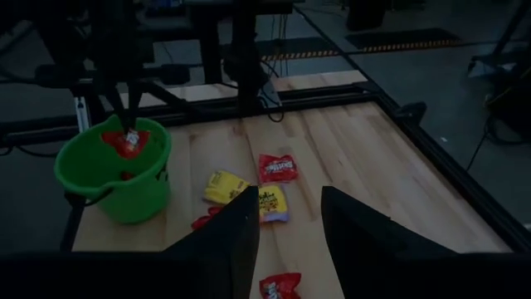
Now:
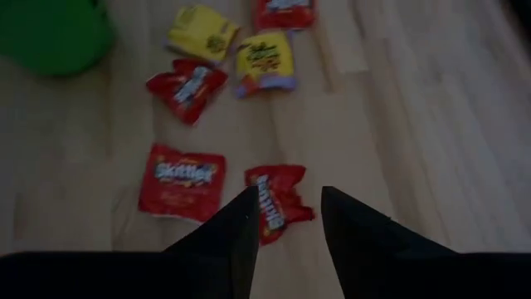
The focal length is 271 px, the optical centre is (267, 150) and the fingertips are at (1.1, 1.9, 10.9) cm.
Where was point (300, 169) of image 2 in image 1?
[297, 275]
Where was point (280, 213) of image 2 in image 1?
out of view
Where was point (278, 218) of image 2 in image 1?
out of view
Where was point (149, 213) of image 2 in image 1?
out of view
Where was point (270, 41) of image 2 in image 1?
[270, 191]
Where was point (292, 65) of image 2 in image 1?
[286, 205]
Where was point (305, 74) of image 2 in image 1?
[295, 210]
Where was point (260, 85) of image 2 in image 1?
[266, 220]
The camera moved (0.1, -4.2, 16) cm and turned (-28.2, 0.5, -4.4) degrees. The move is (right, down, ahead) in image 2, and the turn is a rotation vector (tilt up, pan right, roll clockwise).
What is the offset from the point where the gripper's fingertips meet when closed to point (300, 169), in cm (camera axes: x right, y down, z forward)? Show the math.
Match in image 1: (297, 275)
Lens distortion: small
With the camera's turn undone = (297, 275) rotated by (28.2, -0.5, 4.4) degrees = (288, 135)
Parallax in y = 135 - 169 = -34 px
Pixels from centre = 135 - 150 = -15 px
Depth = (focal length · move down - pixels from centre · move ahead) / parallax = (271 · (-4.2) - (-15) · 16) / (-34) = (-1138.2 - (-240)) / (-34) = -898.2 / (-34) = 26.4 cm
Right of the camera = (x - centre x) · depth / focal length = (300 - 267) · 26.4 / 271 = 3.2 cm
Down from the camera = (y - centre y) · depth / focal length = (169 - 150) · 26.4 / 271 = 1.9 cm
From the fingertips = (right, down, depth) - fingertips = (3.2, 1.9, 26.4) - (1.1, 1.9, 10.9) = (2.1, 0.0, 15.5) cm
Is that point where the fingertips would close? no
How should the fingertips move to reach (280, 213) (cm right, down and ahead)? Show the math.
Match in image 1: out of view, so can't triangulate
Depth ≈ 26.3 cm
Right of the camera = (x - centre x) · depth / focal length = (280 - 267) · 26.3 / 271 = 1.3 cm
Down from the camera = (y - centre y) · depth / focal length = (213 - 150) · 26.3 / 271 = 6.1 cm
From the fingertips = (right, down, depth) - fingertips = (1.3, 6.1, 26.3) - (1.1, 1.9, 10.9) = (0.2, 4.2, 15.4) cm
Is that point where the fingertips would close? no
